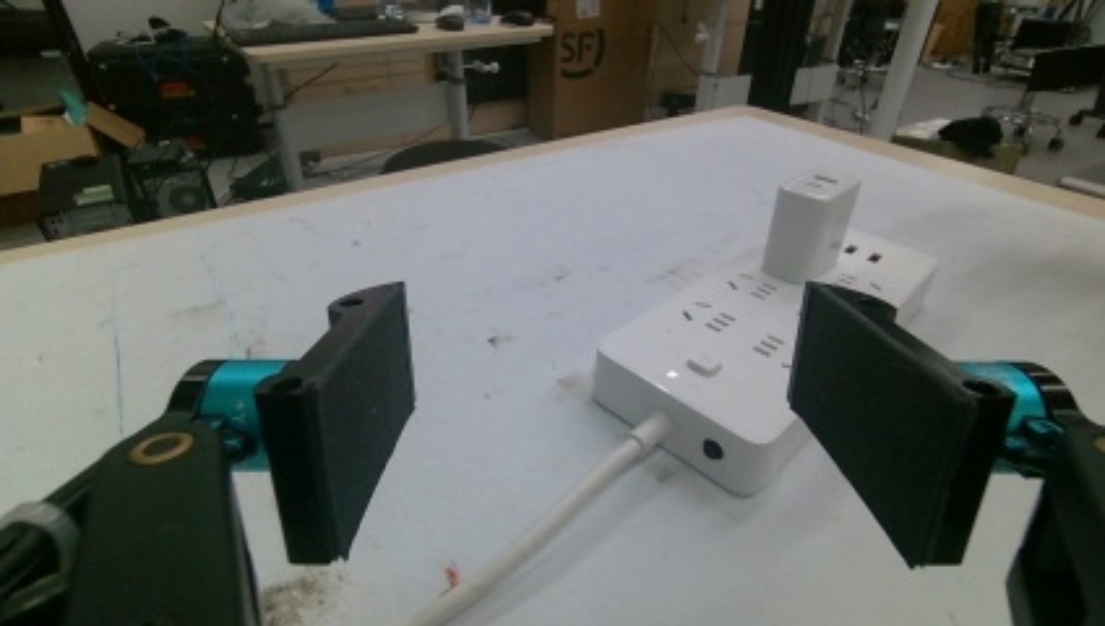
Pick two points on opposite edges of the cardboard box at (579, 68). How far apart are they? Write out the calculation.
Physical size ~ 56.3 cm
Opposite edges: (529, 66), (644, 71)
Apparent size = sqrt((644 - 529)**2 + (71 - 66)**2) = 115 px
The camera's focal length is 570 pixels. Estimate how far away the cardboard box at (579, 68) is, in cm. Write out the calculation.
Distance from the camera = focal length * physical size / apparent size = 570 * 56.3 / 115 = 279.1 cm
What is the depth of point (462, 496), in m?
0.223
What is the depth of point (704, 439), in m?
0.223
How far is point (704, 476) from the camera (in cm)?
23.3
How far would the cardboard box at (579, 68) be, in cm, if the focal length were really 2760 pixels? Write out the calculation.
Distance from the camera = focal length * physical size / apparent size = 2760 * 56.3 / 115 = 1351.2 cm
